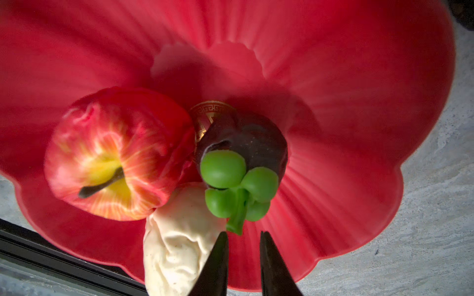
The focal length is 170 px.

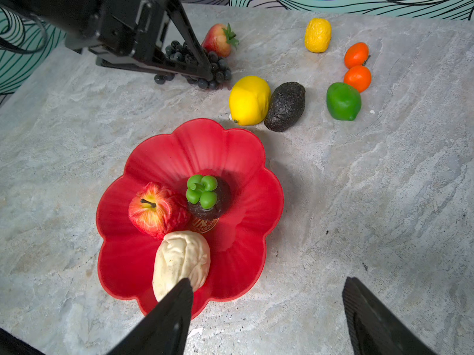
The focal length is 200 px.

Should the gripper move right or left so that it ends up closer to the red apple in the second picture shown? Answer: left
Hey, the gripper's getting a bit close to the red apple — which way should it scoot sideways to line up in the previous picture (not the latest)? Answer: left
